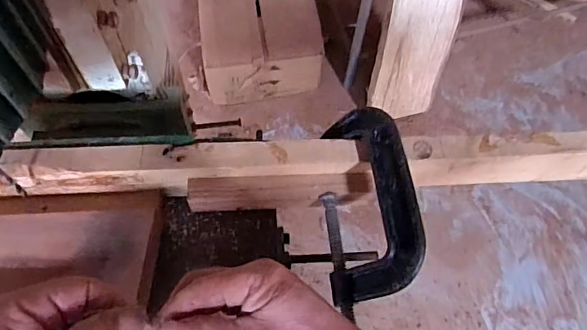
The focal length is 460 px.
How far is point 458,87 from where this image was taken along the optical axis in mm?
1661

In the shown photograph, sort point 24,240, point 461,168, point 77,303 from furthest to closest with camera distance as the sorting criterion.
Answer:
point 461,168, point 24,240, point 77,303

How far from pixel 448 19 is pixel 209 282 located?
1225mm

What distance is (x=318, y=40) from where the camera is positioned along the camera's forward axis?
144.8cm

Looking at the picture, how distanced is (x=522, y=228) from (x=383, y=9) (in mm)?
789

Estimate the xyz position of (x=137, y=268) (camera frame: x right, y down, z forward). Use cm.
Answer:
(-15.1, 9.8, 45.6)

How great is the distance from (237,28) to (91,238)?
1123mm

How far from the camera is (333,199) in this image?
499 millimetres

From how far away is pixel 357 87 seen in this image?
1.55 meters

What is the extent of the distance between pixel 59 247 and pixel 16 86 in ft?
0.80

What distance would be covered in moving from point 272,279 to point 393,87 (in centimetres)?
124.4

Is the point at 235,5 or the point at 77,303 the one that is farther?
the point at 235,5

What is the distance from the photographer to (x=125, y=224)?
47.3 cm

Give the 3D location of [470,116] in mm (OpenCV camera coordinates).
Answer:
(621, -177, 1594)

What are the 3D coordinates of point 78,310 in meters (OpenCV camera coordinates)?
(-0.113, 0.076, 0.250)

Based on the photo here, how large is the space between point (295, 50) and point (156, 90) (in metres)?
0.84

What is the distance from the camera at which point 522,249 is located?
1.40 metres

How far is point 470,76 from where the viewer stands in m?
1.67

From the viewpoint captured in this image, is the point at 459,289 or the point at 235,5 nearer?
the point at 459,289

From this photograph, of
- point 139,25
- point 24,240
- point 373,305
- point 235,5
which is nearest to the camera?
point 24,240

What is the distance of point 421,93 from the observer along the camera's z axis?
59.56 inches

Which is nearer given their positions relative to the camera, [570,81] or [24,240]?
[24,240]

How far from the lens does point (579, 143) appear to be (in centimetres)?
51.3
